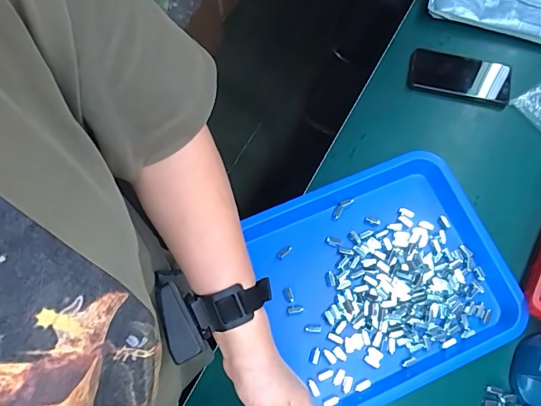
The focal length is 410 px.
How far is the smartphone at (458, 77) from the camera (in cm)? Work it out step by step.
Edge pixels: (408, 67), (510, 88)
Real span across the view: about 17.6 cm
Span in pixels = sqrt((510 - 408)^2 + (88 - 67)^2) = 104 px
Depth = focal length * real span / span in pixels = 410 * 17.6 / 104 = 69.4 cm
